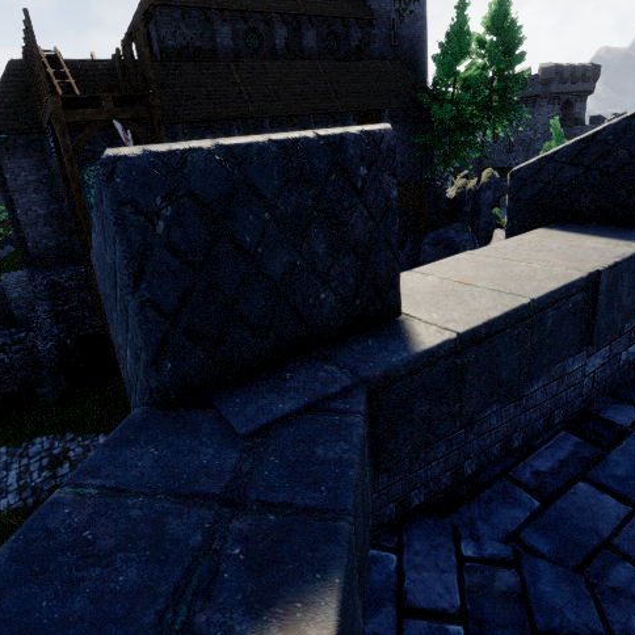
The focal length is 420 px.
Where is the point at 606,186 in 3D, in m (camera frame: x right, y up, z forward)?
(2.51, 1.15, 3.73)

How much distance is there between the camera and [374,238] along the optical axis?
2073 mm

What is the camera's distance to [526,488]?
2525mm

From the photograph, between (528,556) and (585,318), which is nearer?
(528,556)

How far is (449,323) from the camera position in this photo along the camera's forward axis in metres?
2.19

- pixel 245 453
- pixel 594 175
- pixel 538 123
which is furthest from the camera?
pixel 538 123

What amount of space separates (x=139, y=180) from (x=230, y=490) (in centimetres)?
105

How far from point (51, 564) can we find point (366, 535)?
979 mm

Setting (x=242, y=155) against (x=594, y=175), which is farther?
(x=594, y=175)

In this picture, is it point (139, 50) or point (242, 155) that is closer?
point (242, 155)

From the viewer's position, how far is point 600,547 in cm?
220

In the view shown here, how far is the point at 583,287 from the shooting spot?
2.69 metres

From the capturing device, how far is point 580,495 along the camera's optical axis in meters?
2.47

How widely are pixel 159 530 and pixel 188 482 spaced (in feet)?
0.58

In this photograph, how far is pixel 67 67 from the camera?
695 inches

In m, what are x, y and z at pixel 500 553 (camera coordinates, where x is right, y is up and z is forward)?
(0.89, -1.14, 2.18)

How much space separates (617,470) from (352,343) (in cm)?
183

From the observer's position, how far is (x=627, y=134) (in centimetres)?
349

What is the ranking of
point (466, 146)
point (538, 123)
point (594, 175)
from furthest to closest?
1. point (538, 123)
2. point (466, 146)
3. point (594, 175)

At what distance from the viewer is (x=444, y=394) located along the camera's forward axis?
83.5 inches

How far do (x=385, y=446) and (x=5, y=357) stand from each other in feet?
68.1

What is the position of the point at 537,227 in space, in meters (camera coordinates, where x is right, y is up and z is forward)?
(2.21, 0.92, 4.32)

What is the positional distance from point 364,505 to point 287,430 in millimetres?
355
